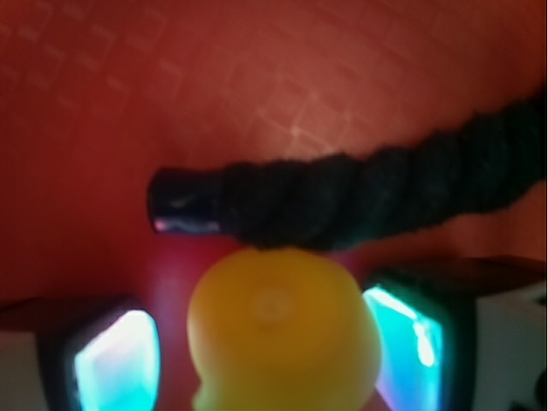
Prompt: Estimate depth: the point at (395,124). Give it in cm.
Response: ~6.9 cm

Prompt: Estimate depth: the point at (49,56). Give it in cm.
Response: ~6.2 cm

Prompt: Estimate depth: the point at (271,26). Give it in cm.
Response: ~6.4 cm

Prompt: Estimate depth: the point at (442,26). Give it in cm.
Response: ~6.6 cm

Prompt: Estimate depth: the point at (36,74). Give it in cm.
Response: ~6.2 cm

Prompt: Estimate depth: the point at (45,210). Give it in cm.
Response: ~6.6 cm

